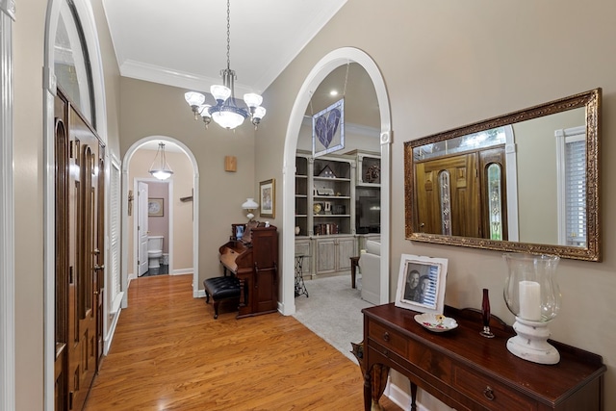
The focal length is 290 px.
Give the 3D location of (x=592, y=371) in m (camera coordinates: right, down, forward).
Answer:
(1.17, 0.68, 1.18)

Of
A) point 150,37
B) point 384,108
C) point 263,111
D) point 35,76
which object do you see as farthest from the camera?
point 150,37

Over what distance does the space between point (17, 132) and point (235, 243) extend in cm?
379

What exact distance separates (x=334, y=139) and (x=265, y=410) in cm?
254

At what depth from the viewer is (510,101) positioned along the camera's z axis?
153 centimetres

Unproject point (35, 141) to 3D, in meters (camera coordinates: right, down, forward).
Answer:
(-1.11, -0.26, 1.17)

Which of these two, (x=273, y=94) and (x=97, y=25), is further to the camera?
(x=273, y=94)

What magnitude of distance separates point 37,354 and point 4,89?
1.05m

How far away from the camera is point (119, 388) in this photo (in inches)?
91.4

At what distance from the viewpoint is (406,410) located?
2.06 metres

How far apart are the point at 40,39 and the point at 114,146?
2466 mm

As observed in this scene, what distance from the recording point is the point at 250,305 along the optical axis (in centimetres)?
391

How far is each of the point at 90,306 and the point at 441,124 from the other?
2873 mm

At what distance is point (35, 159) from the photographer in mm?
1168

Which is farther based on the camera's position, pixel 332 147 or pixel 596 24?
pixel 332 147

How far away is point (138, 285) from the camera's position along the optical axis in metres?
5.41

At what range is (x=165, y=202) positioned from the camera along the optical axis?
8023 mm

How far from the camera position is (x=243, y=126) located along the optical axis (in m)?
4.96

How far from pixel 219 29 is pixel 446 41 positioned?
266 centimetres

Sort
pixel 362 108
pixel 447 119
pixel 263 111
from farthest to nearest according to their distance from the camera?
pixel 362 108
pixel 263 111
pixel 447 119

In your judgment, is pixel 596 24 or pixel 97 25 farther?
pixel 97 25

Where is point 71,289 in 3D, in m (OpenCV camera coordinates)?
(-1.42, 0.50, 1.72)

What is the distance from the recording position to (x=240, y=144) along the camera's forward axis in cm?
495
